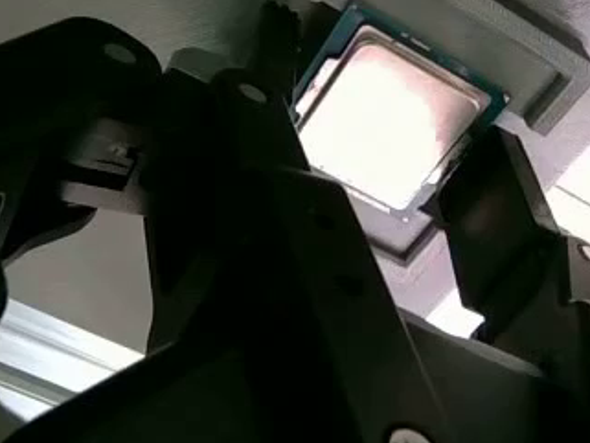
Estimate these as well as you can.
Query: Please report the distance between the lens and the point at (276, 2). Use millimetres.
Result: approximately 143 mm
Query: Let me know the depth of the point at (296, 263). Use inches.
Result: approximately 3.2 in
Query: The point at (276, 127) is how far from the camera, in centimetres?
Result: approximately 10.9 cm
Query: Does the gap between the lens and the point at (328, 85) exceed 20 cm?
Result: no
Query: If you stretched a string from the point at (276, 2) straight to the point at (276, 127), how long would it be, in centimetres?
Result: approximately 4.5 cm
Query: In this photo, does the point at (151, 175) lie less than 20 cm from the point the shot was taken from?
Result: yes
